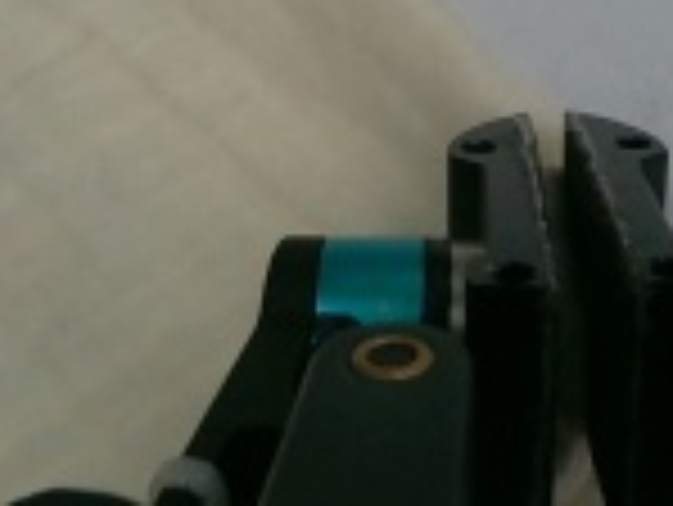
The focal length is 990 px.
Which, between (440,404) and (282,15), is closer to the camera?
(440,404)

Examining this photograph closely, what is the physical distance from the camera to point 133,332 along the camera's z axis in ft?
0.379

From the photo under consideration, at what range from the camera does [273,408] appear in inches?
3.00

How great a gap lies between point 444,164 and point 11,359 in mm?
55

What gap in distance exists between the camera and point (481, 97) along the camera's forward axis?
0.101 metres

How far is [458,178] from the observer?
0.091 metres

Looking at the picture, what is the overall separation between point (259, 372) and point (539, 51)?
0.064 m

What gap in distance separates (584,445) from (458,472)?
0.103 ft

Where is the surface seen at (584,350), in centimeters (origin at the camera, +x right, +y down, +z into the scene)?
(2.2, 0.9, 8.7)

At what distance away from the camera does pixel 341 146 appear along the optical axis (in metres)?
0.102

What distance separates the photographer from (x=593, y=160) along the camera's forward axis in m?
0.088

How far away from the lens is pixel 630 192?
0.083 meters

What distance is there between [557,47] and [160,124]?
51mm

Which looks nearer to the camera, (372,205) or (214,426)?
(214,426)

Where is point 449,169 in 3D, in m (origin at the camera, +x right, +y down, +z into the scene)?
(0.011, -0.008, 0.092)

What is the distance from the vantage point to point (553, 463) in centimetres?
7.9

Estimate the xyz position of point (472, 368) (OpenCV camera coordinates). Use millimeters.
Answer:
(10, 8, 70)

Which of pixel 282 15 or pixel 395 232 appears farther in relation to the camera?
pixel 282 15

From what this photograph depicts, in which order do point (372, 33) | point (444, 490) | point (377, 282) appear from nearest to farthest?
1. point (444, 490)
2. point (377, 282)
3. point (372, 33)

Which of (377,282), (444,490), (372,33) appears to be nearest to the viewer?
(444,490)

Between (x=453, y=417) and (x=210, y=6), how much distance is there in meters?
0.081

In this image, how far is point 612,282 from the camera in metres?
0.079

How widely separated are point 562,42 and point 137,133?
0.179 ft
